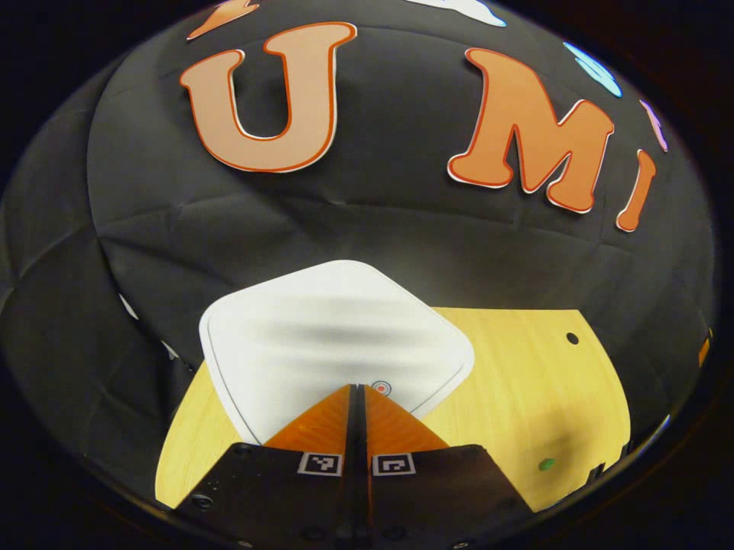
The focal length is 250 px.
<question>Estimate the camera's range to the light wooden table at x=530, y=397.</question>
<answer>39 centimeters.</answer>
<question>Quick one: depth of the small square black-and-white coded marker at x=319, y=463?</question>
<answer>6 centimeters.</answer>
<question>i need the depth for the surface at x=297, y=218</question>
<answer>45 centimeters.</answer>
<question>Depth of the surface at x=431, y=243 from the viewer?</question>
<answer>46 centimeters.</answer>
<question>The surface at x=453, y=163 or the surface at x=164, y=228, which one's closer?</question>
<answer>The surface at x=453, y=163.</answer>
<question>I need to know if the surface at x=554, y=280 is closer than 30 centimeters to the camera. Reply YES or NO.</question>
<answer>NO.</answer>
<question>Compare the surface at x=376, y=129 with the surface at x=384, y=237: which one is closer to the camera?</question>
<answer>The surface at x=376, y=129.</answer>
